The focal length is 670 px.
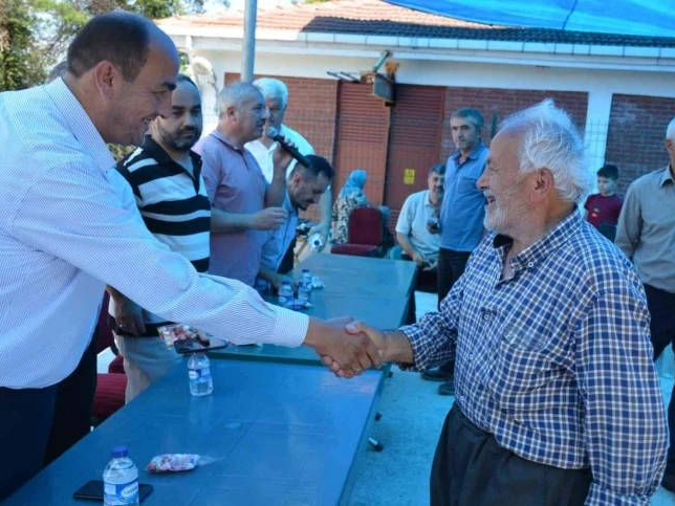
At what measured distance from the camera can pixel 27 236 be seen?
1.56 meters

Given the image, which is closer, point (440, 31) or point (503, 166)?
point (503, 166)

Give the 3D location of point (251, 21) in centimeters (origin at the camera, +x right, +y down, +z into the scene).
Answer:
(-67, -179, 521)

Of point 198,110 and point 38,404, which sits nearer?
point 38,404

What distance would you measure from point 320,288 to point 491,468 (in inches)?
95.5

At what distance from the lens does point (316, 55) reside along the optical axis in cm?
1134

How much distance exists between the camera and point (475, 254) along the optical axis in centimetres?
217

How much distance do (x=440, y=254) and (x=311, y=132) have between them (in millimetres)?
6251

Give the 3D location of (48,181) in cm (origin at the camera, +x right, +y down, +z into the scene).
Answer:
(-66, -16, 155)

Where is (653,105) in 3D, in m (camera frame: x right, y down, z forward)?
(5.01, -2.34, 10.68)

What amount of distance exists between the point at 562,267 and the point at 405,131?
9.98 m

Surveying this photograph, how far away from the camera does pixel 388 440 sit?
4427mm

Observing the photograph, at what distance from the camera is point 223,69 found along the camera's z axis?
38.3 feet

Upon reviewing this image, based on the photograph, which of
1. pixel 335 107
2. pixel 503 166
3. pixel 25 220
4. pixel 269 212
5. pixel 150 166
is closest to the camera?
pixel 25 220

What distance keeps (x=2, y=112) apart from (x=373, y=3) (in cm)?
1328

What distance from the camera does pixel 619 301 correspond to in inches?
62.1

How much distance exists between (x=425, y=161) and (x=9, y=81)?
13.6 m

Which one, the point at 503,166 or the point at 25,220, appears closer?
the point at 25,220

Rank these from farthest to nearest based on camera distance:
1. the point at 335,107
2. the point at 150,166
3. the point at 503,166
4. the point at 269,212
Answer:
the point at 335,107 > the point at 269,212 > the point at 150,166 > the point at 503,166

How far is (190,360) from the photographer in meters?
2.38

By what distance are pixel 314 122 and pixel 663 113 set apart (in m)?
5.62

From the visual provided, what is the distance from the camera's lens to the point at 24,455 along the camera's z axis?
5.69 ft

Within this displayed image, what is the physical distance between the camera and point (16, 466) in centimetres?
171
